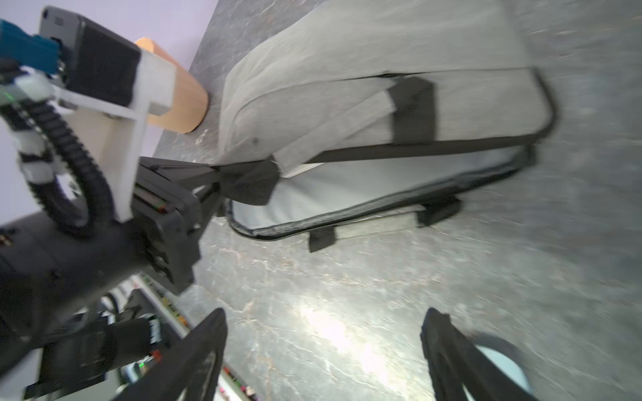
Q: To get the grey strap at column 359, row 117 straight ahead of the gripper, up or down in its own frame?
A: Up.
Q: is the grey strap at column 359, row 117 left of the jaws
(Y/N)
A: N.
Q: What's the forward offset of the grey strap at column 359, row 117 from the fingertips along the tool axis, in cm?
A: Roughly 12.2 cm.
